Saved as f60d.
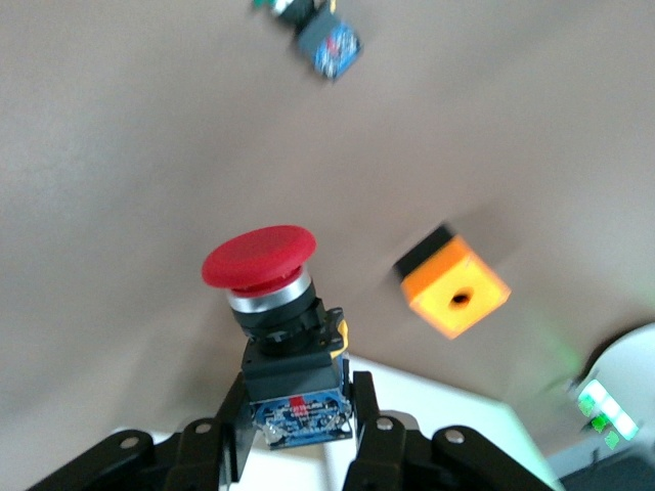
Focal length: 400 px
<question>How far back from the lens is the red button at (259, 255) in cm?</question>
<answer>14 centimeters</answer>
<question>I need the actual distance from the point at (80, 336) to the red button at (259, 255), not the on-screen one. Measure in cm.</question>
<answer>39 centimeters</answer>
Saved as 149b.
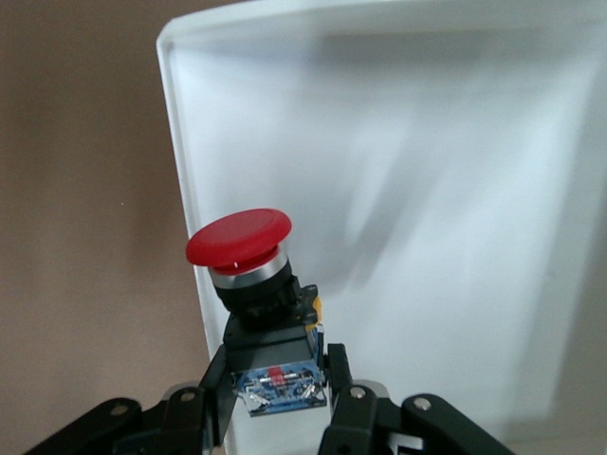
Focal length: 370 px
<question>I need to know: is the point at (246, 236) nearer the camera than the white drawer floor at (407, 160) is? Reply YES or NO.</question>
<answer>YES</answer>
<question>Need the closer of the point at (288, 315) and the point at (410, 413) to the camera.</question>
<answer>the point at (410, 413)</answer>
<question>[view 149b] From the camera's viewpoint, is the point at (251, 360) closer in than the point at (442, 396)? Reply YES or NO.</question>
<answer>YES</answer>
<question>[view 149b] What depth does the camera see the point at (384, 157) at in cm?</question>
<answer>26 centimeters</answer>
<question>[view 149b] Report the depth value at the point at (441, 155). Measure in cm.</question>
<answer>26 centimeters</answer>
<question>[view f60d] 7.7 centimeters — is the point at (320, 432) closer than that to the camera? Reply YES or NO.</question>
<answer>NO</answer>
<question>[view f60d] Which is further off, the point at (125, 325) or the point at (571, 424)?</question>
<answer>the point at (571, 424)</answer>
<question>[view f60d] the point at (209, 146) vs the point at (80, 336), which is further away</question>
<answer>the point at (80, 336)</answer>
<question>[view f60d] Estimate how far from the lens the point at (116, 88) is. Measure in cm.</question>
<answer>30 centimeters</answer>
